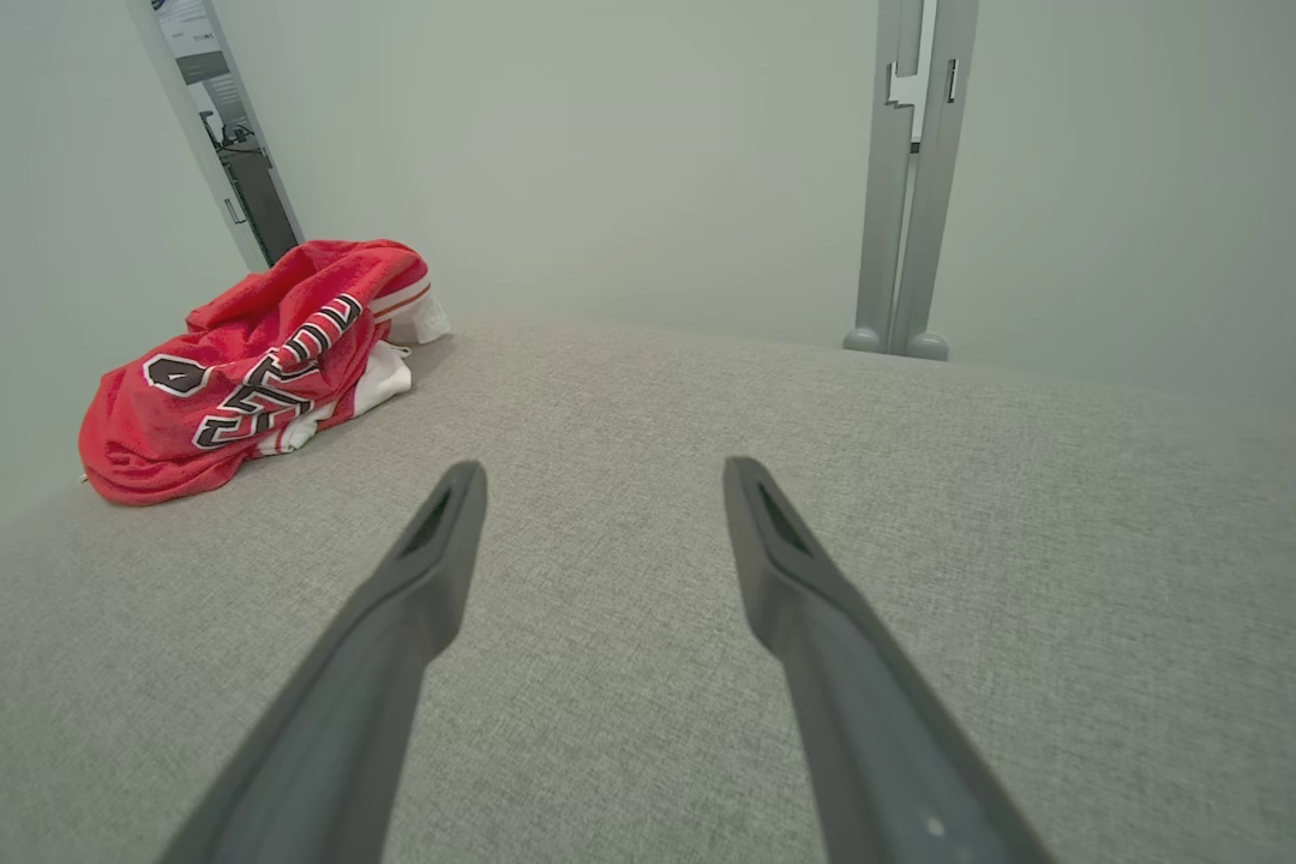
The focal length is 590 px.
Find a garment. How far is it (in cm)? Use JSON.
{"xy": [246, 365], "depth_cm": 34.3}
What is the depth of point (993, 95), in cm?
49.3
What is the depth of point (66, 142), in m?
0.655
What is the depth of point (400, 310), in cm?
42.4
